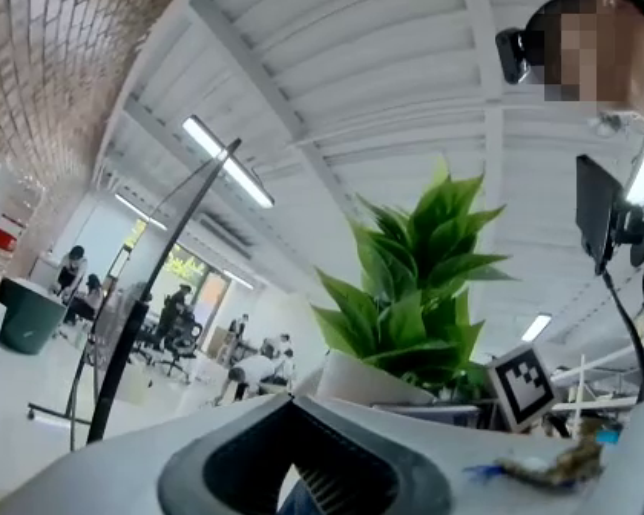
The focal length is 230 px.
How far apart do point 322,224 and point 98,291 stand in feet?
12.505

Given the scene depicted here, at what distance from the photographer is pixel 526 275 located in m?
2.455

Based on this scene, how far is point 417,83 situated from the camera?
135.6 cm

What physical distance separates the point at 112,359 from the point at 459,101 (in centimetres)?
211.0

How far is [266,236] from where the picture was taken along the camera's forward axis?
3936 mm

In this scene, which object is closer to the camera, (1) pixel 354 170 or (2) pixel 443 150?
(2) pixel 443 150

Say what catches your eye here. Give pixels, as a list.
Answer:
- plant [419, 288]

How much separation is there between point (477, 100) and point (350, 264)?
3.185 m

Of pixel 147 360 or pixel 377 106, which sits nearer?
pixel 377 106

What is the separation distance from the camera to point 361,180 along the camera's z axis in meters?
2.347

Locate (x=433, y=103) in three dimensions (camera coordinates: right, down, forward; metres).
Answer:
(0.776, -1.094, 1.408)

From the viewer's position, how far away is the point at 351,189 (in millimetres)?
2507

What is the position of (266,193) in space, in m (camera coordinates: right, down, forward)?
(-0.589, -0.683, 2.397)

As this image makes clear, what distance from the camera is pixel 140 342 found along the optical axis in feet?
10.111

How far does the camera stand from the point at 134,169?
339.2cm

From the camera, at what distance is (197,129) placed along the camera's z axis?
175.2 centimetres

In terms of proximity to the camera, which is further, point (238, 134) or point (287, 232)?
point (287, 232)

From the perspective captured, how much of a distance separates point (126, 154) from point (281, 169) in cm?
295.3
